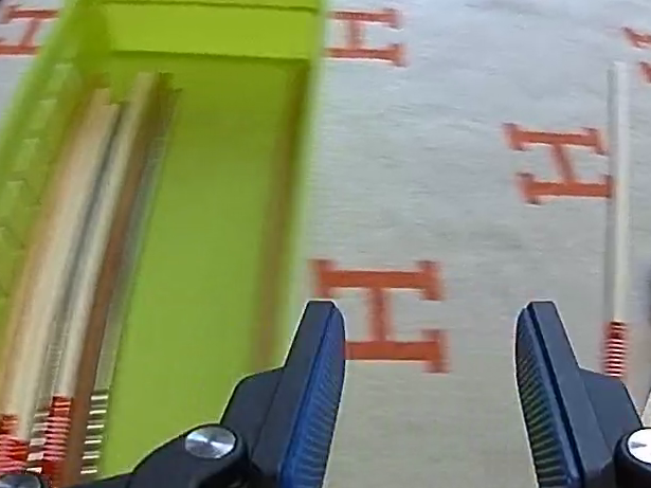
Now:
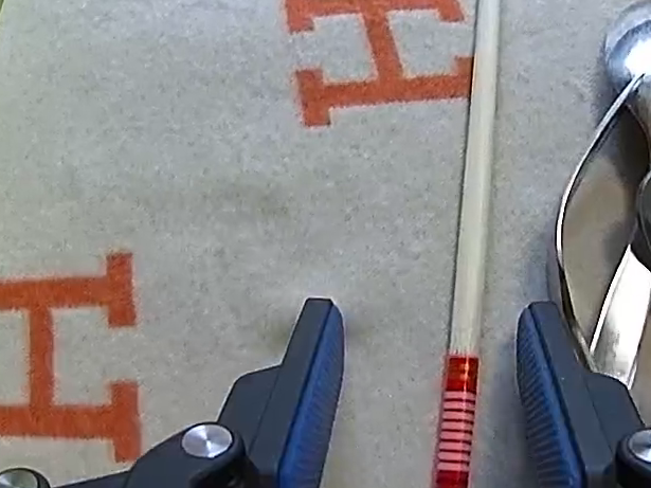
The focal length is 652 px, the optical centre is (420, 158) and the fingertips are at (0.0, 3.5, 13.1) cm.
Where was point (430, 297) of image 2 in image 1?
[597, 296]
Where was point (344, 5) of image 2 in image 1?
[540, 138]
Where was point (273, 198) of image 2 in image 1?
[513, 239]
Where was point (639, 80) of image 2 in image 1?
out of view
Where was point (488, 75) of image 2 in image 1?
[621, 186]
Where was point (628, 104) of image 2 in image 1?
out of view
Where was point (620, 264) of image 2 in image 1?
out of view
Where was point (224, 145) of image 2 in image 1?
[482, 207]
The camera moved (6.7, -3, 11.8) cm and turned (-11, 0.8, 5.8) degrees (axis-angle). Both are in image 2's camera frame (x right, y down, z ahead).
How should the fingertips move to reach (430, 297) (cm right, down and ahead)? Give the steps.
Same point in image 1: (597, 296)
Lens distortion: too large to triangulate
Depth: about 13.3 cm
Right of the camera = (x - centre x) * depth / focal length = (430 - 420) * 13.3 / 652 = 0.2 cm
Down from the camera = (y - centre y) * depth / focal length = (297 - 158) * 13.3 / 652 = 2.8 cm
From the fingertips = (right, down, depth) - fingertips = (0.2, 2.8, 13.3) - (0.0, 3.5, 13.1) = (0.2, -0.7, 0.2) cm
Is that point where the fingertips would close? yes
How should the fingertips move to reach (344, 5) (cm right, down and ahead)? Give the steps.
Same point in image 1: (540, 138)
Lens distortion: small
With the camera's turn undone = (540, 138) rotated by (11, -0.8, -5.8) degrees = (525, -1)
Disparity in x = 525 - 344 = 181 px
Pixels from centre = 525 - 420 = 105 px
Depth = (focal length * move right - pixels from centre * move ahead) / disparity = (652 * 6.7 - 105 * 11.8) / 181 = (4368.4 - 1239) / 181 = 3129.4 / 181 = 17.3 cm
Right of the camera: about -2.1 cm
Down from the camera: about -4.2 cm
From the fingertips = (right, down, depth) - fingertips = (-2.1, -4.2, 17.3) - (0.0, 3.5, 13.1) = (-2.1, -7.7, 4.2) cm
Is that point where the fingertips would close? no
